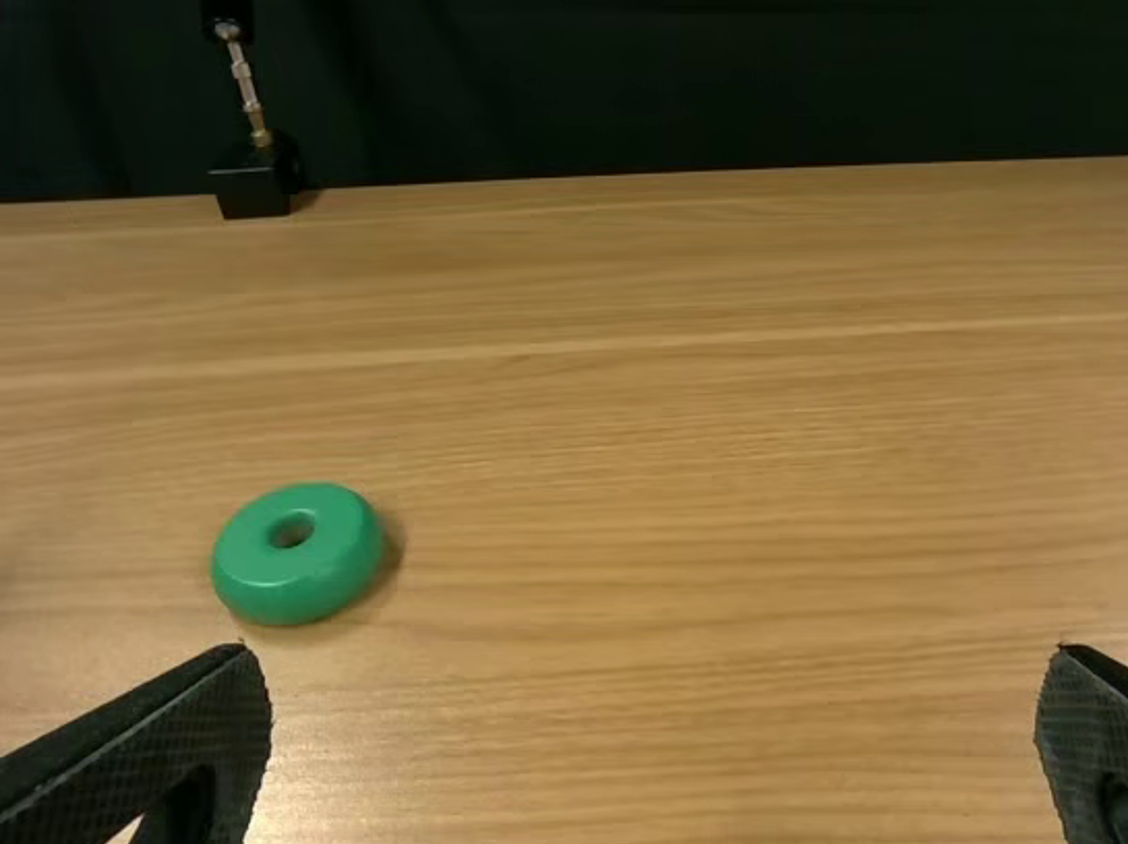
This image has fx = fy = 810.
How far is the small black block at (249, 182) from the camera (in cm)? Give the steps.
True span ≈ 6.7 cm
Edge pixels: (215, 195), (301, 165)
Apparent span = √((301 − 215)² + (195 − 165)²) = 91 px
Depth = focal length × true span ÷ apparent span = 810 × 6.7 ÷ 91 = 59.6 cm
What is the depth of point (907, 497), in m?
0.323
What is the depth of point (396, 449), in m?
0.354
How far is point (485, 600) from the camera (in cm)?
28.6
